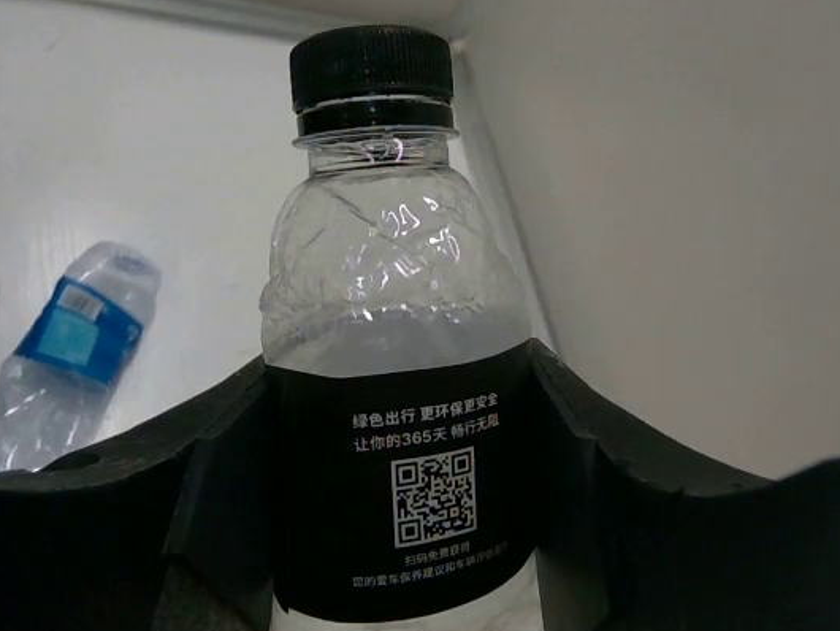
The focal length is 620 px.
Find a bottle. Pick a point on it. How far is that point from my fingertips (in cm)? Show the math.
Where the fingertips would meet: pixel (412, 349), depth ≈ 14.9 cm
Bottle: pixel (397, 321), depth ≈ 10.5 cm
Ahead = object depth − fingertip depth = 10.5 − 14.9 = -4.4 cm
Right of the fingertips ≈ -0.1 cm
Down from the fingertips ≈ -1.0 cm
Distance = √(ahead² + right² + down²) = √((-4.4)² + (-0.1)² + (-1.0)²) = 4.5 cm
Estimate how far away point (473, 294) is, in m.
0.11
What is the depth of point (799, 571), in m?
0.04
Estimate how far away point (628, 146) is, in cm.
64.6
